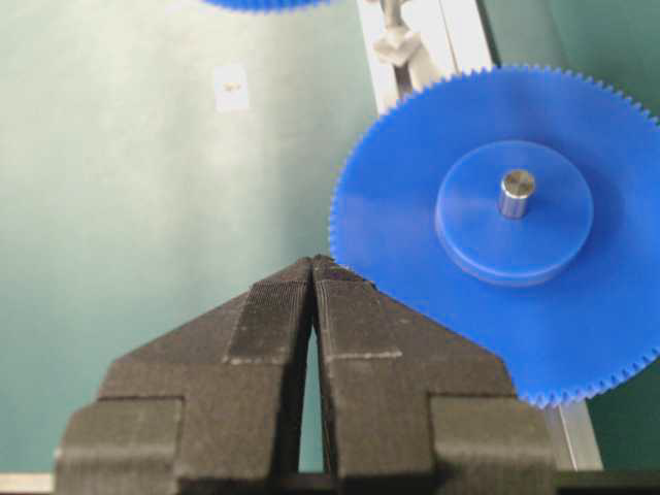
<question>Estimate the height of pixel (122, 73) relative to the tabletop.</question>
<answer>Its height is 0.0 cm.</answer>
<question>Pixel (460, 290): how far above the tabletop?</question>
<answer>Its height is 5.2 cm.</answer>
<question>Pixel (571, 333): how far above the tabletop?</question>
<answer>It's 5.2 cm up.</answer>
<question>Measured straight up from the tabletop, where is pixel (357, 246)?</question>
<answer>Its height is 5.4 cm.</answer>
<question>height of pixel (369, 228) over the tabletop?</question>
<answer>Its height is 5.4 cm.</answer>
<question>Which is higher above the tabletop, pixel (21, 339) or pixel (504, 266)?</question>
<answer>It's pixel (504, 266).</answer>
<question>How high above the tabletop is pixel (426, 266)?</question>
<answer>It's 5.3 cm up.</answer>
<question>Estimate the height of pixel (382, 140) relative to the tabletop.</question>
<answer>Its height is 5.6 cm.</answer>
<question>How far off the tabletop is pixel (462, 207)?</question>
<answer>Its height is 6.2 cm.</answer>
